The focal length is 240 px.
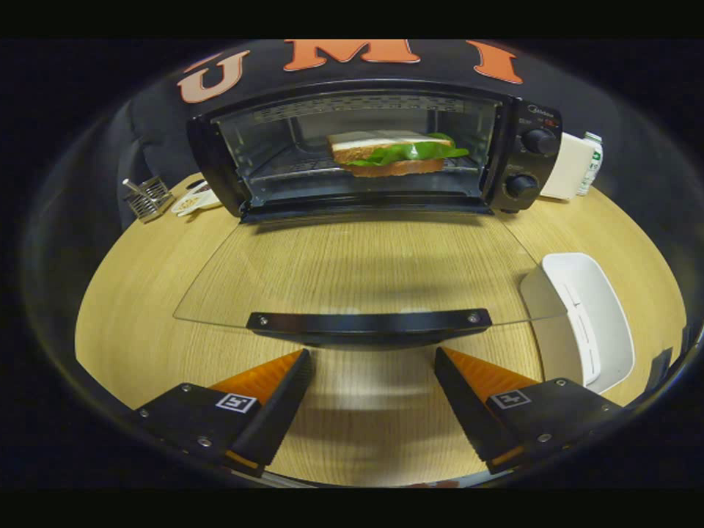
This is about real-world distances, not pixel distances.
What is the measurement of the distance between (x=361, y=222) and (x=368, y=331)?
6.48 inches

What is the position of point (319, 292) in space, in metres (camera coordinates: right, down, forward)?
(-0.028, 0.028, 0.204)

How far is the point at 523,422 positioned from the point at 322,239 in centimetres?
24.2

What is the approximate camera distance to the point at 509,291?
180 millimetres

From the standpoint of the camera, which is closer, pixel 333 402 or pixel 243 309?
pixel 333 402

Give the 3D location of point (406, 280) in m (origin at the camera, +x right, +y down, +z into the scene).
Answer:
(0.047, 0.016, 0.203)

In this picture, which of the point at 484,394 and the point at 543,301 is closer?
the point at 484,394

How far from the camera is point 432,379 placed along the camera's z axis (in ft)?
0.460

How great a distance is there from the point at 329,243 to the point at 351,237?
2.4 cm

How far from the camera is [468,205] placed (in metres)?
0.226

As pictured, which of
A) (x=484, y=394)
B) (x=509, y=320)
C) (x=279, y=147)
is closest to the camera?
(x=484, y=394)

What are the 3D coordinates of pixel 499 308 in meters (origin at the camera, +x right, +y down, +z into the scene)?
(0.122, 0.042, 0.170)

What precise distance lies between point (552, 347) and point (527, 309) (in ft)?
0.167

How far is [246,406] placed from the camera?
0.069m

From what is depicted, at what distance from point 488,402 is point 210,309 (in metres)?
0.236

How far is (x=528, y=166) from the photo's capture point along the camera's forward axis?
0.167m

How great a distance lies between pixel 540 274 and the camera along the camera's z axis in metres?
0.144

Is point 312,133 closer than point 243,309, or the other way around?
point 243,309

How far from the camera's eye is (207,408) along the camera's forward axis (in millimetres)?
61

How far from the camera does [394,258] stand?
0.732 ft

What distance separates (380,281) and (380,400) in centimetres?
11.2

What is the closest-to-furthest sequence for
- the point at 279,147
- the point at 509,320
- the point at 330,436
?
the point at 330,436 → the point at 509,320 → the point at 279,147

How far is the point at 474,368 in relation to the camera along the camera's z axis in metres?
0.102
